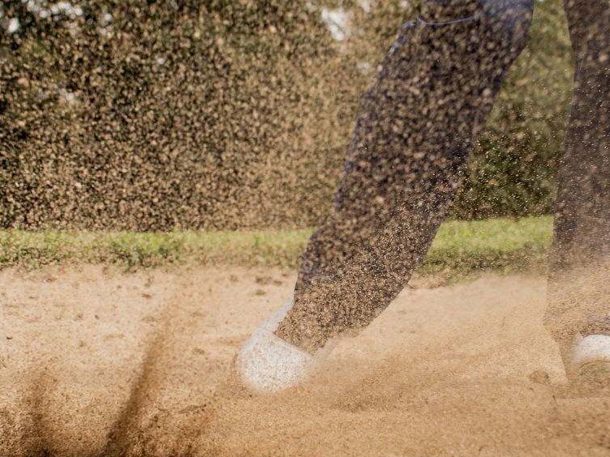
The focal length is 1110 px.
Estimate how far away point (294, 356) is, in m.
1.571
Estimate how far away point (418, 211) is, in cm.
158.8
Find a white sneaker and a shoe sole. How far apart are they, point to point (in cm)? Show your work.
White sneaker: at (276, 359), depth: about 156.6 cm
Shoe sole: at (609, 379), depth: about 148.8 cm
Difference in the image plane: about 45.3 cm
Depth difference = 156.6 - 148.8 = 7.8 cm
Distance = sqrt(difference in the image plane^2 + depth difference^2) = sqrt(45.3^2 + 7.8^2) = 46.0 cm
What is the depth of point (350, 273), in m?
1.597
